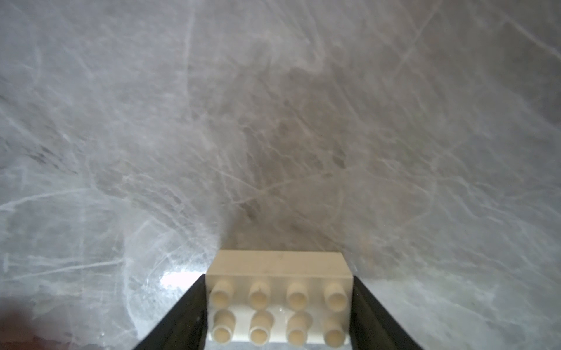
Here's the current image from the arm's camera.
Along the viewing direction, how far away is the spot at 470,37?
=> 3.4 in
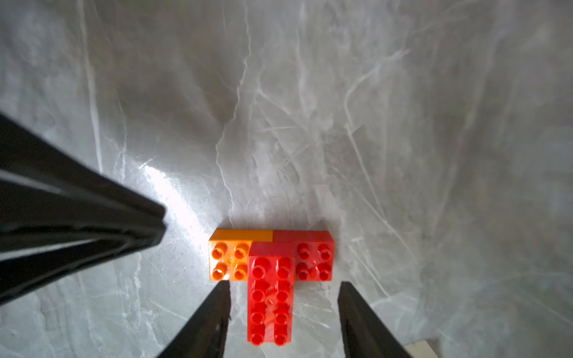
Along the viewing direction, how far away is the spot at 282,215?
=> 6.7 in
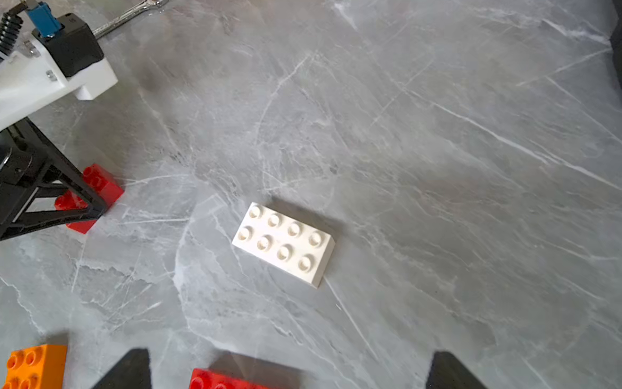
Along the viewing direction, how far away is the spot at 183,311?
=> 10.3 in
